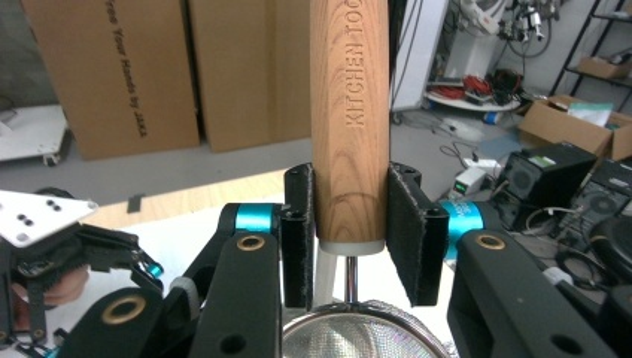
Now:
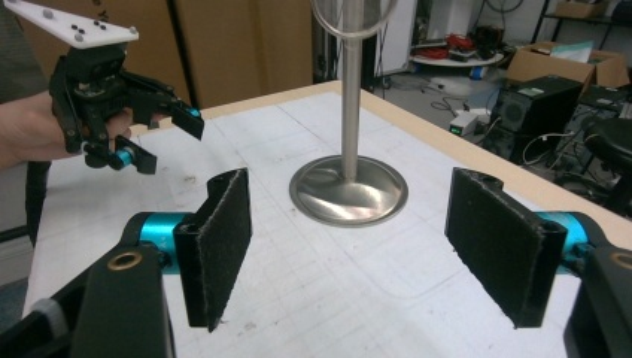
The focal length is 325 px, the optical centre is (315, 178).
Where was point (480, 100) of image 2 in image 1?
[490, 149]
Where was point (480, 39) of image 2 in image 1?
[498, 83]
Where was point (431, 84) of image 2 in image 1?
[443, 124]
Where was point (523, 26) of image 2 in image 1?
[544, 74]
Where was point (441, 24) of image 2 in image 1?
[461, 63]
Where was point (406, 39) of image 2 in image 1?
[423, 74]
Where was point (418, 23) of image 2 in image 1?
[437, 59]
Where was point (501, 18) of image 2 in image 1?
[522, 63]
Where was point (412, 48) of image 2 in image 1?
[428, 84]
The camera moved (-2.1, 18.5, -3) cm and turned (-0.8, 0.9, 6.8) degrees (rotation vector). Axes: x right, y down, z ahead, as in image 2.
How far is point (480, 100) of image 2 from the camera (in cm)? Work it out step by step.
Match in image 1: (490, 149)
Lens distortion: small
With the camera's turn undone = (490, 149) rotated by (0.8, -0.9, -6.8) degrees = (479, 125)
Disparity in y = 125 − 100 = 25 px
Pixels from centre = 125 − 178 = -53 px
Depth = (focal length × move down − pixels from centre × move ahead) / disparity = (325 × 18.5 − (-53) × (-3)) / 25 = (6012.5 − 159) / 25 = 5853.5 / 25 = 234.1 cm
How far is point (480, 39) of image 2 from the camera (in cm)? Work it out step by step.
Match in image 1: (498, 83)
Lens distortion: small
With the camera's turn undone = (498, 83) rotated by (0.8, -0.9, -6.8) degrees = (479, 58)
Disparity in y = 58 − 39 = 19 px
Pixels from centre = 58 − 178 = -120 px
Depth = (focal length × move down − pixels from centre × move ahead) / disparity = (325 × 18.5 − (-120) × (-3)) / 19 = (6012.5 − 360) / 19 = 5652.5 / 19 = 297.5 cm
